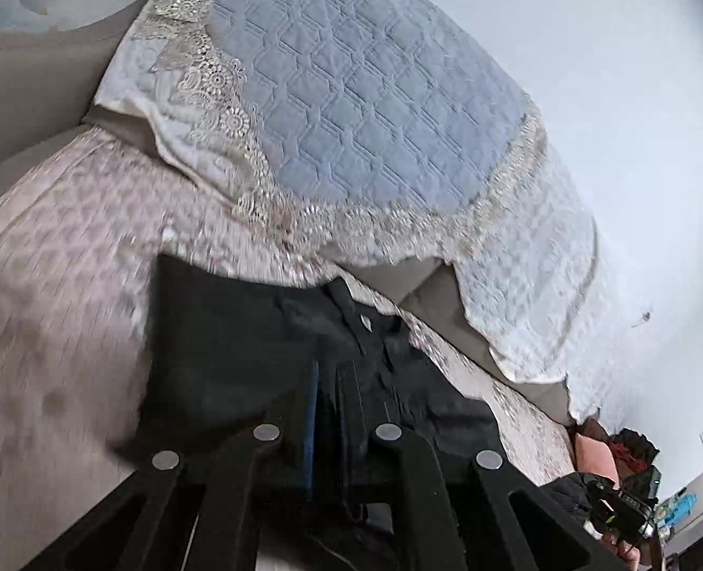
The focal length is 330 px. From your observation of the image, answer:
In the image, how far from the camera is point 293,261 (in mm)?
498

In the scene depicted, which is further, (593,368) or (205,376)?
(593,368)

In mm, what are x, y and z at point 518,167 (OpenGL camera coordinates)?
(347, 239, -580)

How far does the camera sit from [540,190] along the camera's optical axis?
0.62 meters

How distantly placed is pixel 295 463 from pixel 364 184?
0.47 m

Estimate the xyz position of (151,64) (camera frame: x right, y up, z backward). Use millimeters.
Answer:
(-282, 323, -326)

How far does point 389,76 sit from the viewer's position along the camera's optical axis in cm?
43.5

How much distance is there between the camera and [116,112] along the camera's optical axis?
1.106ft

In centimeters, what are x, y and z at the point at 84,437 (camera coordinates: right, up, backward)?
(-17.4, -10.3, -14.4)

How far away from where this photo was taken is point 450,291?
0.69 meters

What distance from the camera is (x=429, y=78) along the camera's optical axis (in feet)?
1.49

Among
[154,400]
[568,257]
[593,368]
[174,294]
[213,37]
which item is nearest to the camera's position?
[154,400]

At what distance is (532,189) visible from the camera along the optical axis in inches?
24.34

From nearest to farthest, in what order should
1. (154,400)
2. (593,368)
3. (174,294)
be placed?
1. (154,400)
2. (174,294)
3. (593,368)

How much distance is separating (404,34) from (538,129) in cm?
35.5

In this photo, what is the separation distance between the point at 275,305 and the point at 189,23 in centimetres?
44.0

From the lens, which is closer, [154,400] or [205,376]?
[154,400]

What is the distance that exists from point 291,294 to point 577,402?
135.1 cm

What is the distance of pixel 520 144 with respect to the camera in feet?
1.83

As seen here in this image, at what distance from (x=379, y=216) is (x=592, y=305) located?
0.81 meters

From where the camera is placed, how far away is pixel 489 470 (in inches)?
2.58

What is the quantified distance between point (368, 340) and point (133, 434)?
0.35 metres
